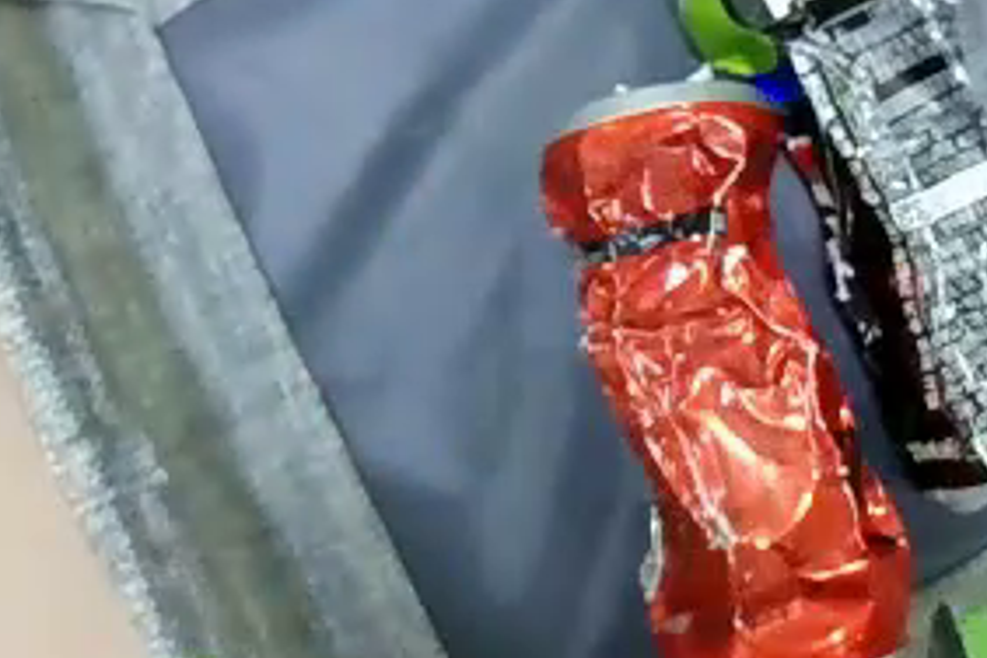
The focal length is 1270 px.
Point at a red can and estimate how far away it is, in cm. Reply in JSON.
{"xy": [785, 561], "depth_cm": 24.2}
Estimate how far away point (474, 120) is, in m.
0.29
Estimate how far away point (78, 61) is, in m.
0.29
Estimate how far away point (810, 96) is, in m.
0.24
